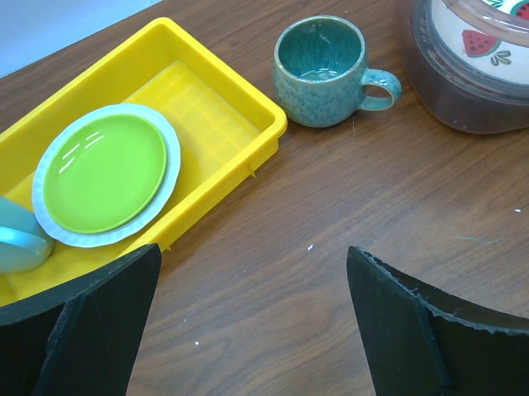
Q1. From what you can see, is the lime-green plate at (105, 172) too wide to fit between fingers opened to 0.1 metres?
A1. Yes.

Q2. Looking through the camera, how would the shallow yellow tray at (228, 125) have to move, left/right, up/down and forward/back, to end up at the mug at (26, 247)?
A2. Left by 0.184 metres; down by 0.140 metres; back by 0.098 metres.

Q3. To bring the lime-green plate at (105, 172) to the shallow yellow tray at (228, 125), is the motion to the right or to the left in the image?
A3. Right.

